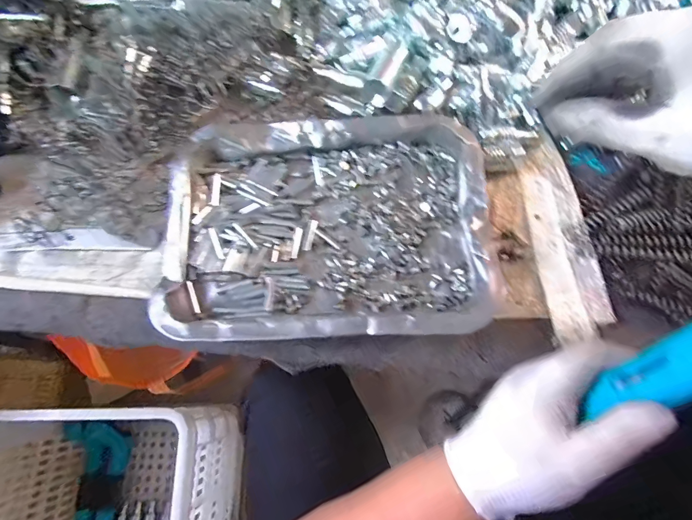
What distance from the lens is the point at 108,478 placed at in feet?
2.57

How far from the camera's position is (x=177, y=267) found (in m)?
0.29

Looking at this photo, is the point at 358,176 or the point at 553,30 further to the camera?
the point at 553,30

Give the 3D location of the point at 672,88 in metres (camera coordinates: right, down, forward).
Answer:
(0.151, -0.079, 0.171)

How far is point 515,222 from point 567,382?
13.5cm

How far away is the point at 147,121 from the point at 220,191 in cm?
8.4

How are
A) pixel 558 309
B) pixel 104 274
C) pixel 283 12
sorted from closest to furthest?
pixel 558 309
pixel 104 274
pixel 283 12

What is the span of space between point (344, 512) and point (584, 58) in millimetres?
344

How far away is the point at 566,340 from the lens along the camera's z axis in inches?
10.57

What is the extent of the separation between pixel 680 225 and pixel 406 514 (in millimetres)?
306

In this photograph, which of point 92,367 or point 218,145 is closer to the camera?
point 218,145

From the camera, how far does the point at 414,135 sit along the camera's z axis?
328mm

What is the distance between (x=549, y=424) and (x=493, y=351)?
70 mm

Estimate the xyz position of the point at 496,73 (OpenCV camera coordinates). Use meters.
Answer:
(0.135, -0.167, 0.330)

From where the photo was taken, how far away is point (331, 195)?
1.050 feet

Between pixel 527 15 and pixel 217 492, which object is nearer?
pixel 527 15

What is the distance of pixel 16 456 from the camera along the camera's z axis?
2.169 feet

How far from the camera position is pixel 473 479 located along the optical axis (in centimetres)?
22.3

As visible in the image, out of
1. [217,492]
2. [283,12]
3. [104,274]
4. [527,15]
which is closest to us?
[104,274]

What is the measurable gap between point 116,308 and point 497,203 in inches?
13.08

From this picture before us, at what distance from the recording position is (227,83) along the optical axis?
350mm

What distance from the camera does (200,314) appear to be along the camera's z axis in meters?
0.29

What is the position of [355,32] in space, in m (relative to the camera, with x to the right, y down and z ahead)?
(0.009, -0.223, 0.362)
